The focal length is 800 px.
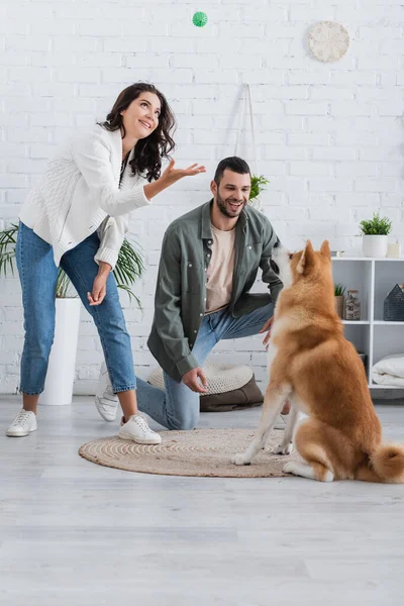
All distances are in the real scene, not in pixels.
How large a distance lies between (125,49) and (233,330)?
6.03 feet

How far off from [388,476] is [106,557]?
0.97m

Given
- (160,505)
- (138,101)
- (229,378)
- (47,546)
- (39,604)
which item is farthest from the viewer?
(229,378)

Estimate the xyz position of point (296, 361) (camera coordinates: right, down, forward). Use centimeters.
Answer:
(28, 17, 241)

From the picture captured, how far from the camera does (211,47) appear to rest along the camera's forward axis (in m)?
4.22

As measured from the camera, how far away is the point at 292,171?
14.1ft

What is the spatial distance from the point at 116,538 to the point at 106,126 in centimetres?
150

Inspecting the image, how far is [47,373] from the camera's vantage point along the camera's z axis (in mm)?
3869

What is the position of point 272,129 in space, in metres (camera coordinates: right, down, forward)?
(0.37, -0.92, 4.27)

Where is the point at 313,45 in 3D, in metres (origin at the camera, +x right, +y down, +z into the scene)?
(0.59, -1.36, 4.24)

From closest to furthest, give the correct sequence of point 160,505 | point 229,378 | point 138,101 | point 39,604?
point 39,604
point 160,505
point 138,101
point 229,378

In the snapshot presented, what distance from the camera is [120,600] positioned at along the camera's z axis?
57.3 inches

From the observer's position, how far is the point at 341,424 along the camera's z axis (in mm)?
2281

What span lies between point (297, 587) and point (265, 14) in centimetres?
340

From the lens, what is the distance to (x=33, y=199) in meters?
2.88

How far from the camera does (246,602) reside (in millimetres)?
1452

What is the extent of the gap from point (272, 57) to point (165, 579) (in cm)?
329

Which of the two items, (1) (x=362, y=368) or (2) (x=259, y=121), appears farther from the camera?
(2) (x=259, y=121)

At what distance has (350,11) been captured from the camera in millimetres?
4250

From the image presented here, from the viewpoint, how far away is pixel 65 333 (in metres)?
3.83

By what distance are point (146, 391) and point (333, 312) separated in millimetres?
972

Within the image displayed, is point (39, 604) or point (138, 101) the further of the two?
point (138, 101)

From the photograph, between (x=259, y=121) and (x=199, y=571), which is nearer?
(x=199, y=571)
